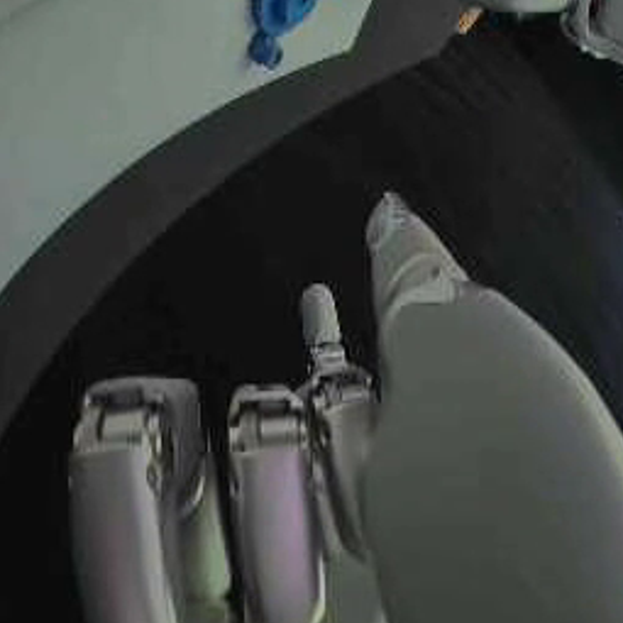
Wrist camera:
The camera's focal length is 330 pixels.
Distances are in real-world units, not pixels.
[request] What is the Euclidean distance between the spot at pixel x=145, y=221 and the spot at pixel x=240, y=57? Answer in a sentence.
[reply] It comes to 5.2 in.
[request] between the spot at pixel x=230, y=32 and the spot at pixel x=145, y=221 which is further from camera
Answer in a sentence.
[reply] The spot at pixel x=145, y=221 is further.
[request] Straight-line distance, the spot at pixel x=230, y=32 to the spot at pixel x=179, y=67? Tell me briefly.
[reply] About 1.6 in.
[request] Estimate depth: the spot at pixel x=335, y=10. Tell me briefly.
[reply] Looks like 10.7 in.
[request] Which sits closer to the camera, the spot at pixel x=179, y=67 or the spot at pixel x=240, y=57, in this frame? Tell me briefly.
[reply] Should be the spot at pixel x=179, y=67.
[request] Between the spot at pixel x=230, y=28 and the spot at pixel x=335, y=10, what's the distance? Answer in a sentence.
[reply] I'd say 5.0 in.
